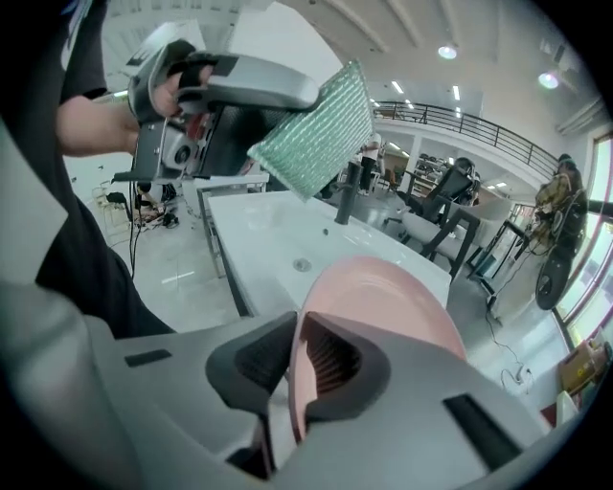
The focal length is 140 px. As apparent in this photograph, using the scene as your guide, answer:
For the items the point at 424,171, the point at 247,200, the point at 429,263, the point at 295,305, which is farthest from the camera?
the point at 424,171

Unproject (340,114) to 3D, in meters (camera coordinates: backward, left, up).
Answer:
(-0.097, -0.030, 0.108)

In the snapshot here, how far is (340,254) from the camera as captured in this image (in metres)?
0.317

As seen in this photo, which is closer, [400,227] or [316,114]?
[316,114]

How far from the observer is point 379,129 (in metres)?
4.199

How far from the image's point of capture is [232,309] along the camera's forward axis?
0.875 metres

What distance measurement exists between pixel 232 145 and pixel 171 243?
1.946 metres

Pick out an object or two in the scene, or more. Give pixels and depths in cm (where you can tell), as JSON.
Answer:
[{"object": "scrubber", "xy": [316, 133], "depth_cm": 9.9}, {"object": "plate", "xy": [382, 296]}]

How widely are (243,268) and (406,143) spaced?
6255 mm

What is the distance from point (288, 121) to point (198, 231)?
202.9 centimetres

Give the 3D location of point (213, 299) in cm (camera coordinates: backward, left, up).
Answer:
(-91.2, 67.1, -42.4)

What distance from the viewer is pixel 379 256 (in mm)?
319

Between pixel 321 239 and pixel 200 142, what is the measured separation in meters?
0.301

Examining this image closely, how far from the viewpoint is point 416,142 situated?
3461mm

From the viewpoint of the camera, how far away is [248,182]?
2.775ft

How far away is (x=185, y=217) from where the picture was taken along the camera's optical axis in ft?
6.108

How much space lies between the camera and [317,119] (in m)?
0.092

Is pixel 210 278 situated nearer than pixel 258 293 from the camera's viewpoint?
No
